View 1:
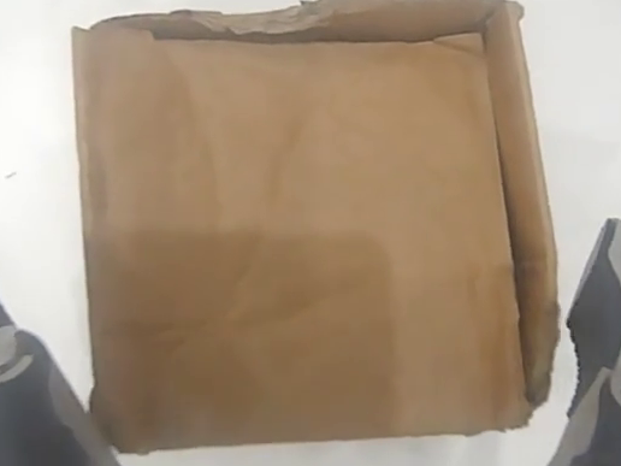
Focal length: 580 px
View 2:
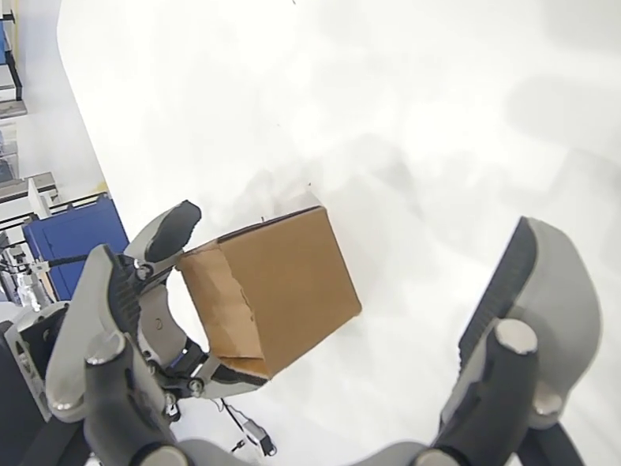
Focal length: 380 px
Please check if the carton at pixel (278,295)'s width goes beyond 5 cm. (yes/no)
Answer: Yes.
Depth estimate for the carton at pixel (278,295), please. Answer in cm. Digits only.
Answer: 22.9
